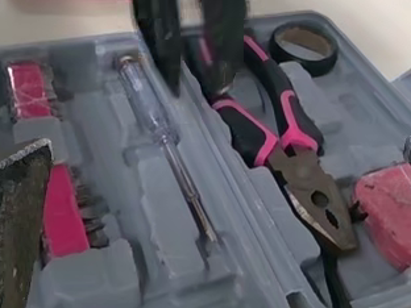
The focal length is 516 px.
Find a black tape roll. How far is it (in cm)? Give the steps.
Pixel: (302, 44)
Edge pixels: (272, 33), (336, 60)
Size in the image = √((336 − 272)² + (60 − 33)²) = 69 px
True size ≈ 4.4 cm
Depth = focal length × true size ÷ size in the image = 516 × 4.4 ÷ 69 = 32.9 cm
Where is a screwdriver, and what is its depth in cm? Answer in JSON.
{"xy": [160, 132], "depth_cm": 26.6}
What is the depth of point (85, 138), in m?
0.254
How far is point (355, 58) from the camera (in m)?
0.328
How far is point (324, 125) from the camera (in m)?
0.282
